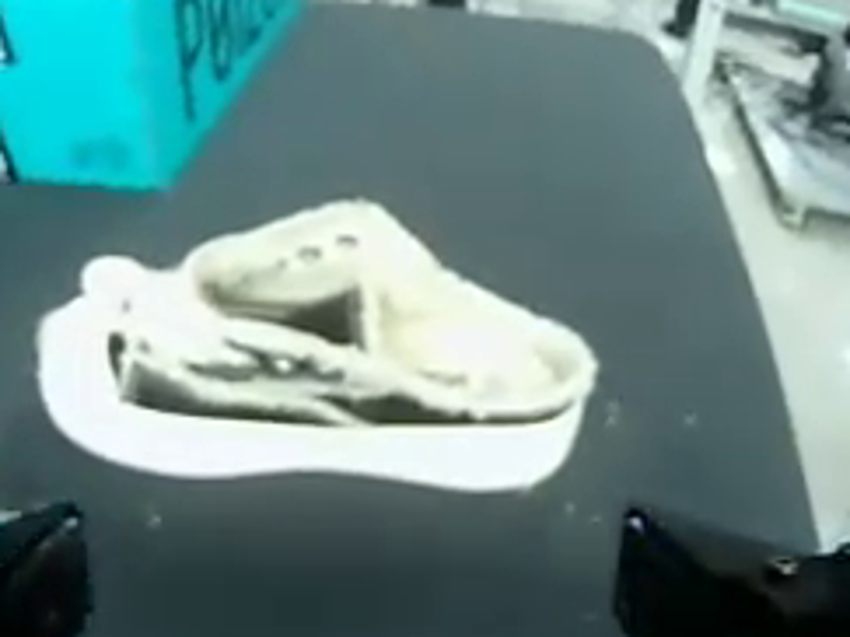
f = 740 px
> Along the viewing direction, how far away is the shoebox seen at <61, 47>, in millimeters?
451 mm.
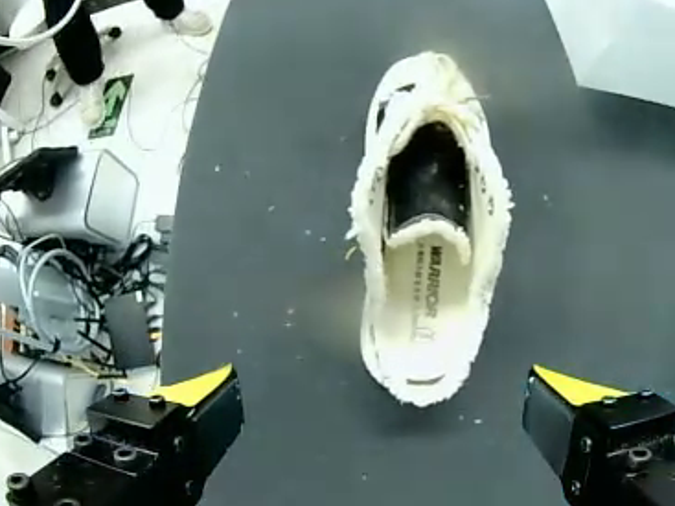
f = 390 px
> Along the viewing direction, how far away is the insole seen at <423, 322>, in millimeters?
257 mm.
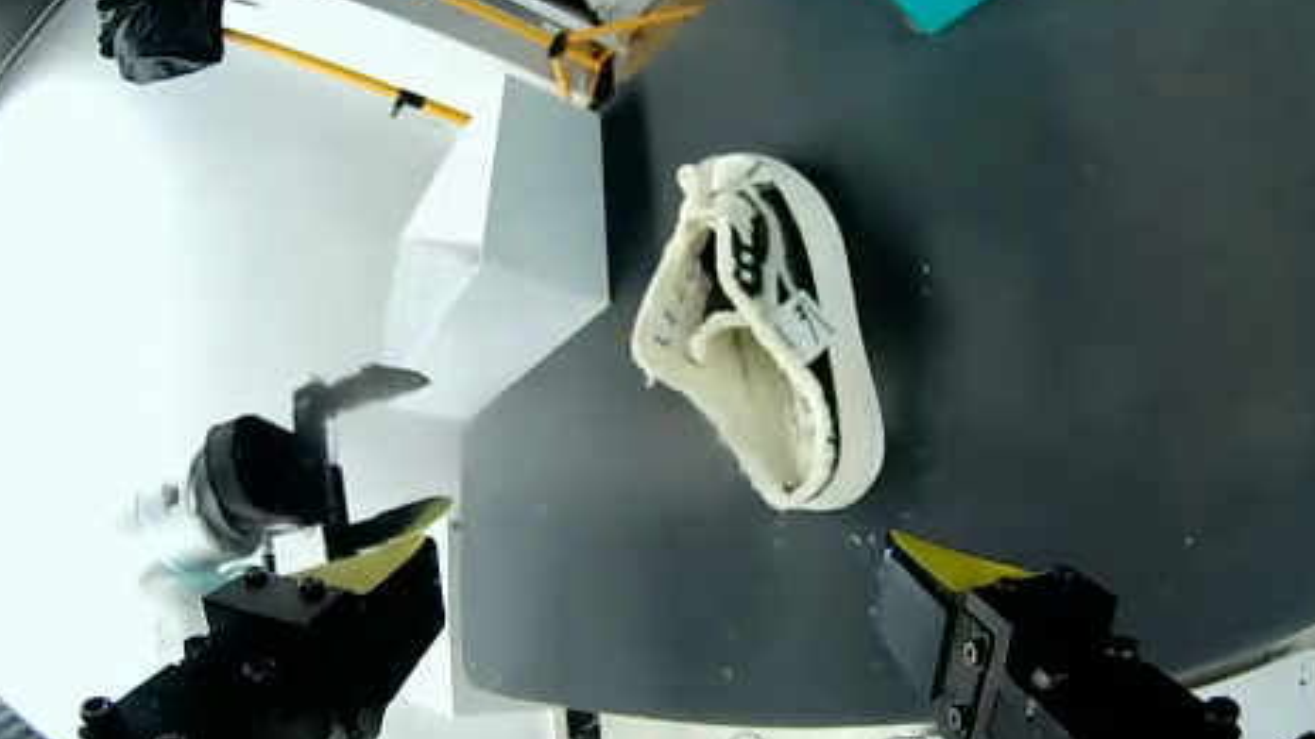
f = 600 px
> Along the viewing direction, how far away is the shoe seen at <746, 318>, in millimeters?
308 mm.
